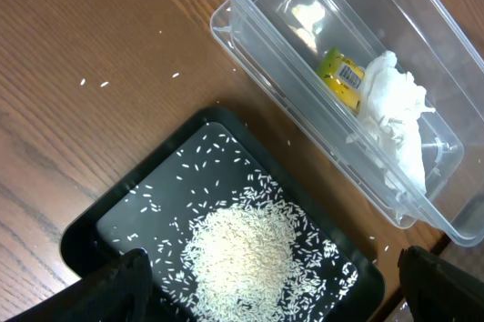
The black tray located at 114,218 sits 24.1 centimeters from the gripper's fingertips.
